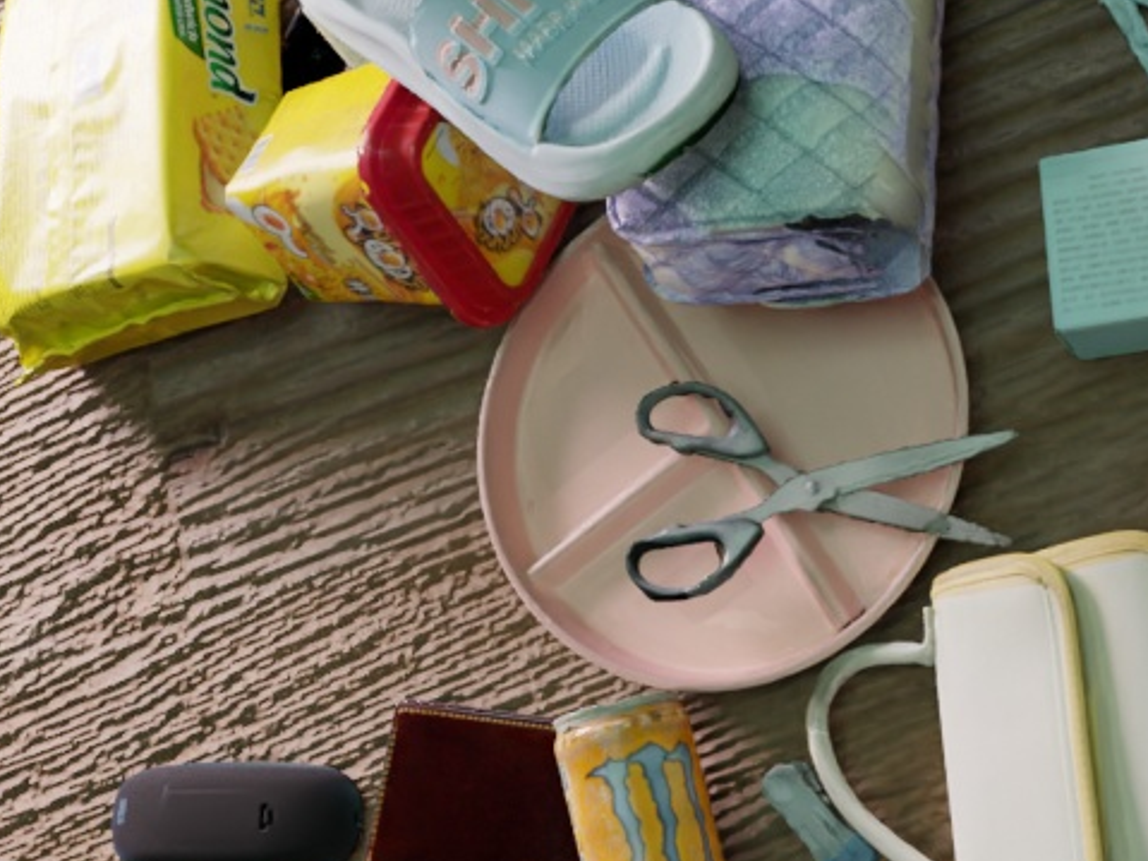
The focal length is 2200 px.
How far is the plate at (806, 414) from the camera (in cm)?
95.9
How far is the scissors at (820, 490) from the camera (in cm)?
91.9
